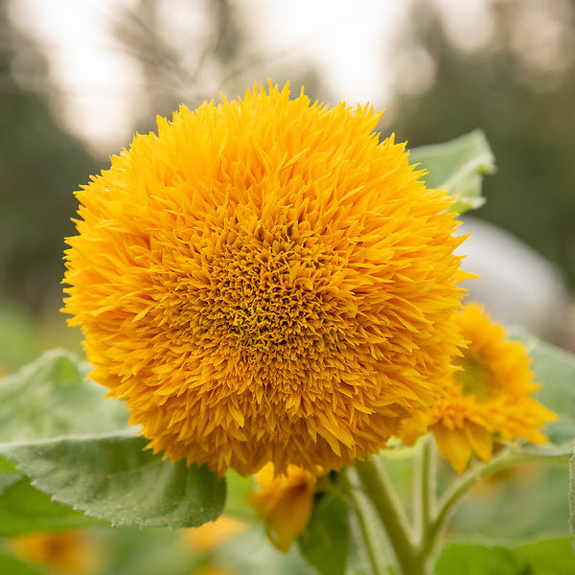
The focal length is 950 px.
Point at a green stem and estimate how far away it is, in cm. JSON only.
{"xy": [392, 517], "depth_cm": 35.4}
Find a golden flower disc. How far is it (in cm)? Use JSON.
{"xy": [265, 285], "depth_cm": 29.1}
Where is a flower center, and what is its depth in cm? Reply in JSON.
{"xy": [474, 378], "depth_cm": 34.5}
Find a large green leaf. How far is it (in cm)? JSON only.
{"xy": [457, 168], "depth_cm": 42.6}
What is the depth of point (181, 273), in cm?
29.0
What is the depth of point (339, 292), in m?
0.283
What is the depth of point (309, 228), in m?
0.287
